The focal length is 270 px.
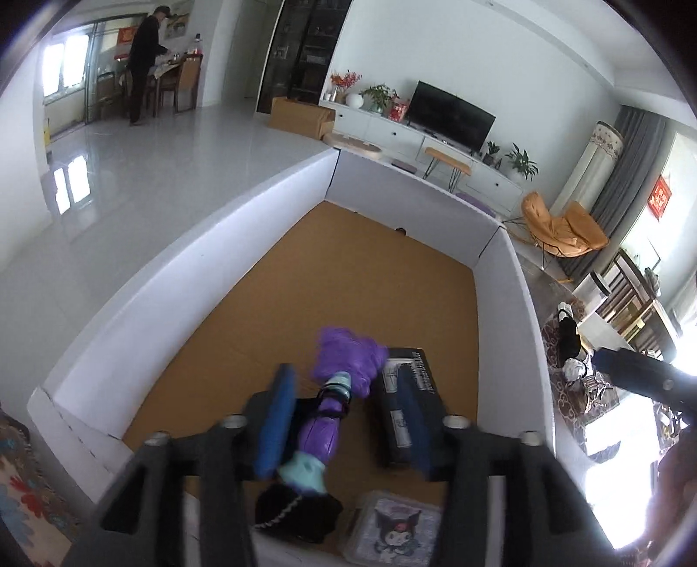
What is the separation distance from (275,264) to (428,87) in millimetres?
3006

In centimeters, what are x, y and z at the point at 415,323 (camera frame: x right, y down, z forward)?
(8.2, 2.7, 29.3)

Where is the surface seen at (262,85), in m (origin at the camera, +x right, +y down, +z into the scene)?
(-1.038, -2.745, 2.492)

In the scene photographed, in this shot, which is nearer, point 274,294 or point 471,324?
point 274,294

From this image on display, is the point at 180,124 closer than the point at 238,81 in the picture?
Yes

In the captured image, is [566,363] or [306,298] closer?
[306,298]

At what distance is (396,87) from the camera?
2.195m

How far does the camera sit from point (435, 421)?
0.075m

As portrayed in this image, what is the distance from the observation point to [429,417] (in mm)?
77

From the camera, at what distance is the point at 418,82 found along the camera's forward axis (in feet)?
6.762

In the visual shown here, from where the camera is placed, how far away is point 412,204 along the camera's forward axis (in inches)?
16.22

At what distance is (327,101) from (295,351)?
10.234ft

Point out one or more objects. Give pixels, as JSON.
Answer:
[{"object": "cartoon sticker", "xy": [394, 530]}]

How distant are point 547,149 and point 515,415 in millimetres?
3289

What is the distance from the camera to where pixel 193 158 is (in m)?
1.711

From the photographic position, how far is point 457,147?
7.821 ft

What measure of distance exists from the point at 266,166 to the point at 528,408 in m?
2.125

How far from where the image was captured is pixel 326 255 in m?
0.329
